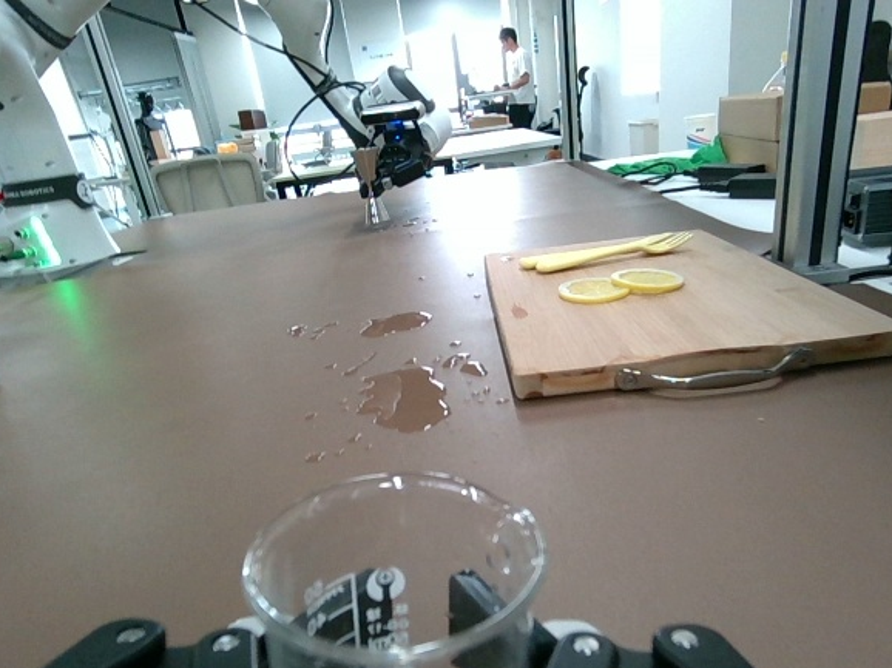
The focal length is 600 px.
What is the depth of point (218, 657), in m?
0.107
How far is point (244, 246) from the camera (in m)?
1.027
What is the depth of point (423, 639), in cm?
13.8
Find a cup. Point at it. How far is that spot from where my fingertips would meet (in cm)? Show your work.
Where the fingertips would meet: at (426, 590), depth ~ 16.4 cm
Cup: at (360, 577), depth ~ 14.1 cm
Forward = object depth - fingertip depth = 14.1 - 16.4 = -2.3 cm
Right of the fingertips ~ -1.4 cm
Down from the fingertips ~ -1.1 cm
Distance = sqrt(forward**2 + right**2 + down**2) = sqrt((-2.3)**2 + (-1.4)**2 + (-1.1)**2) = 2.9 cm
